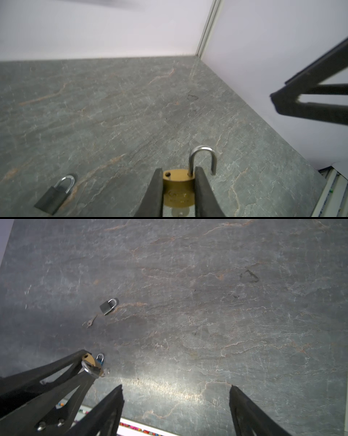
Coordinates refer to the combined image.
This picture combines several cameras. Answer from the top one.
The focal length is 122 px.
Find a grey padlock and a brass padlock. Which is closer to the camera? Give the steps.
Grey padlock: pixel (53, 193), depth ≈ 20.2 cm
Brass padlock: pixel (177, 187), depth ≈ 7.5 cm
Compare the depths: 7.5 < 20.2
Closer to the camera: brass padlock
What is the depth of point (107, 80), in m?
0.423
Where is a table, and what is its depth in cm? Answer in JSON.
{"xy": [112, 112], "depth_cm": 34.2}
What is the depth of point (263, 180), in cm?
31.5
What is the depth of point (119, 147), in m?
0.285
